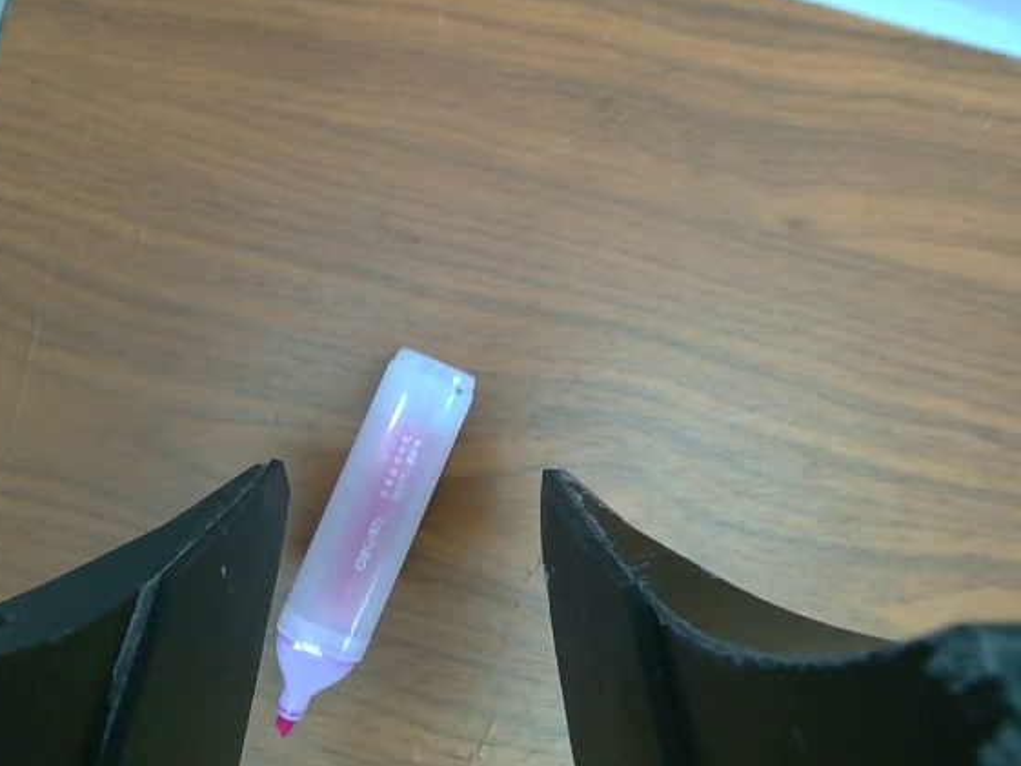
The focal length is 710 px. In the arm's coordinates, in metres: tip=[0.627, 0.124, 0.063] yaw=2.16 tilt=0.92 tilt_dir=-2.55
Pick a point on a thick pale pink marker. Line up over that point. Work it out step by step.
Thick pale pink marker: at (379, 515)
Going straight down, the gripper lands at: (414, 474)
Offset right in the image: about -0.008 m
Offset up in the image: about -0.010 m
Image right, in the arm's axes = (cos(yaw), sin(yaw)) = (cos(2.16), sin(2.16)) = (-0.556, 0.831)
Image up, in the arm's axes = (-sin(yaw), cos(yaw)) = (-0.831, -0.556)
Move = offset right * image right + offset up * image up = -0.008 * (-0.556, 0.831) + (-0.010) * (-0.831, -0.556) = (0.013, -0.001) m
New position = tip + move = (0.627, 0.124) + (0.013, -0.001) = (0.640, 0.123) m
Length of the move = sqrt(0.013^2 + (-0.001)^2) = 0.013 m
Lined up before moving (within 0.02 m)? 0.013 < 0.02, so yes
